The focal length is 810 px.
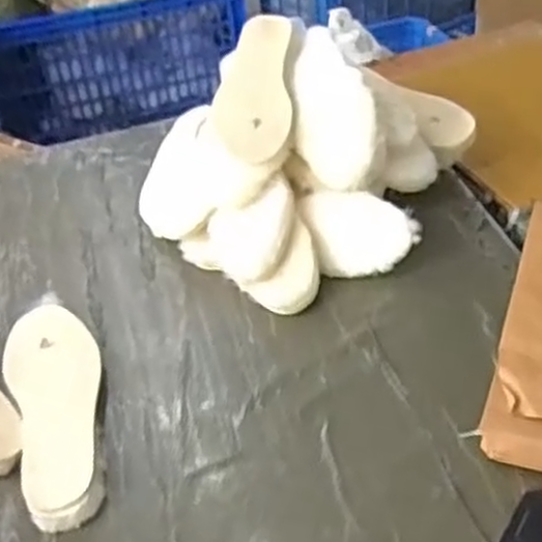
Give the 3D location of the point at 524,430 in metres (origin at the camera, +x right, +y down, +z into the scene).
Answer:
(0.208, 0.131, 0.655)

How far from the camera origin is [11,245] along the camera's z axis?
1.001m

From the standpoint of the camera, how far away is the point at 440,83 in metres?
1.192

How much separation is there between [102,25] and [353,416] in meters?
1.703

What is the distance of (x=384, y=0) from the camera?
2.208 metres

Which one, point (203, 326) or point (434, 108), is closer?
point (203, 326)

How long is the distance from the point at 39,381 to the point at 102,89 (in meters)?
1.632

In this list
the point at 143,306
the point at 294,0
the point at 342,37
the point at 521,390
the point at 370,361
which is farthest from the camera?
the point at 294,0

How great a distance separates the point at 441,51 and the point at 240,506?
2.853ft

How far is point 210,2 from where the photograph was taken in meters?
2.224

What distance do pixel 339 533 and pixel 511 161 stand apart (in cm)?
56.8

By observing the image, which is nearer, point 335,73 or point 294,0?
point 335,73

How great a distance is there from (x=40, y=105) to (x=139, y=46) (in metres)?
0.309

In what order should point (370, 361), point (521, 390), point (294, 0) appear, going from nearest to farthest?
point (521, 390) → point (370, 361) → point (294, 0)

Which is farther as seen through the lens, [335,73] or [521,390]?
[335,73]

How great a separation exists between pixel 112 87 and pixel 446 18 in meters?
0.967

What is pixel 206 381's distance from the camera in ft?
2.611

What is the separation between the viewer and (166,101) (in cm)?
237.3

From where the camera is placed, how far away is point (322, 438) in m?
0.723

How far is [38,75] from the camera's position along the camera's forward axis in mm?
2177

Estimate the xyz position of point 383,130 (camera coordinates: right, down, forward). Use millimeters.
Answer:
(124, -154, 886)

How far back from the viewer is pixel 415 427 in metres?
0.717

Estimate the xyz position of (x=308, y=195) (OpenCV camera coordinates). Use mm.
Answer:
(42, -84, 908)
